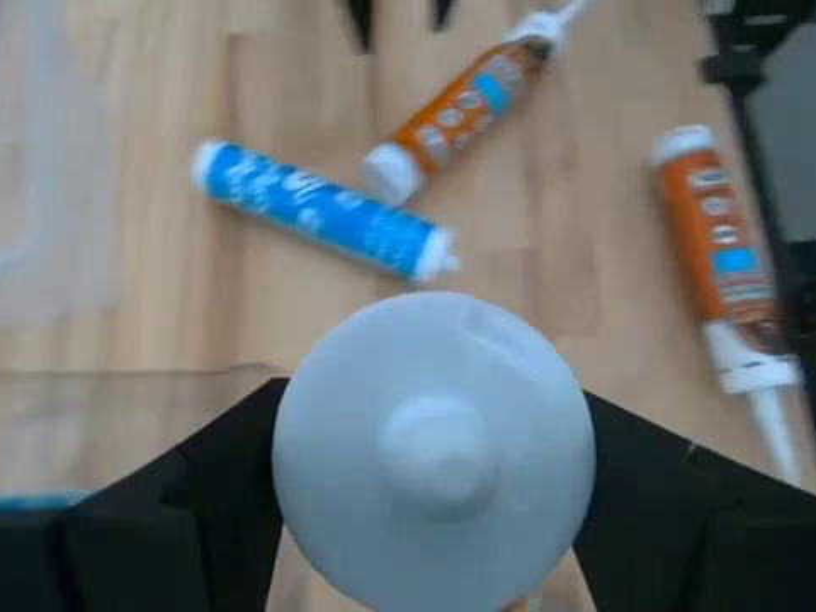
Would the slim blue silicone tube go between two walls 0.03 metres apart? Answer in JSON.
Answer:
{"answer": false}
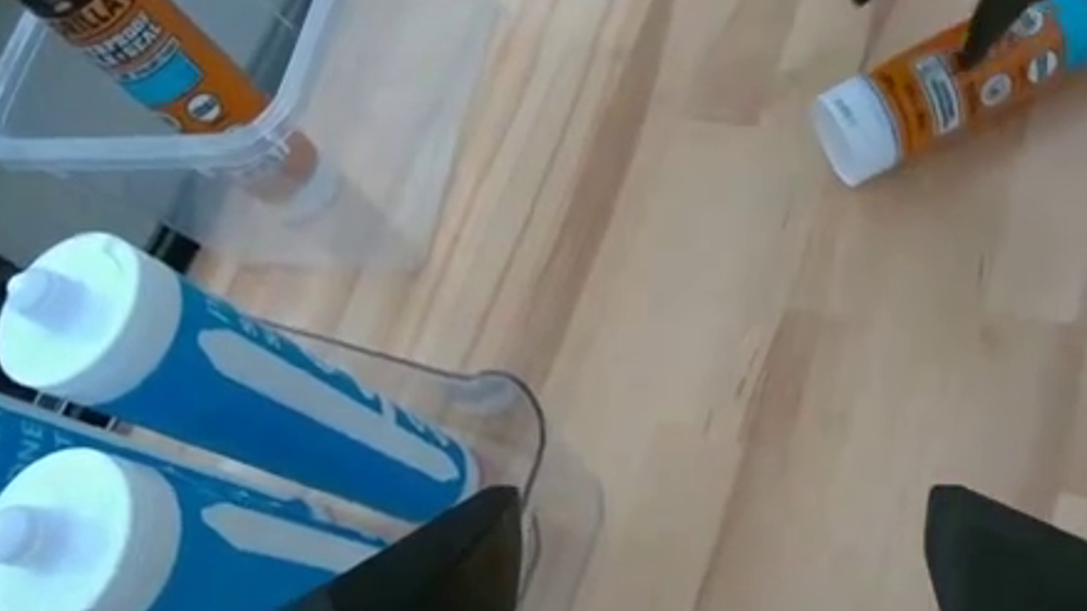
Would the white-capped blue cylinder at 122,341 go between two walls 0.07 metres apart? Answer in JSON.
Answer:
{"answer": true}
